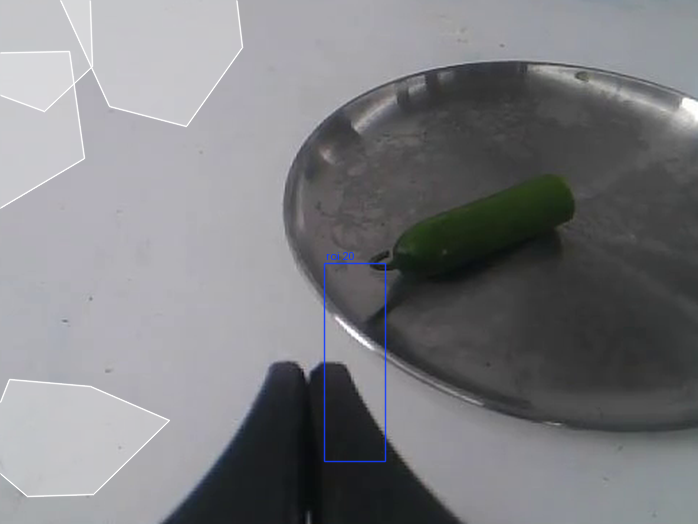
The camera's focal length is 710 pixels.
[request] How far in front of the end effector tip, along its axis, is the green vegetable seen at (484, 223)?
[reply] 18.8 centimeters
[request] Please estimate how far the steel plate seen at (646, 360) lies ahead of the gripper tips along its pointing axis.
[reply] 13.9 centimeters
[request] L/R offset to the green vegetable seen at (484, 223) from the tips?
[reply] Right by 7.9 centimeters
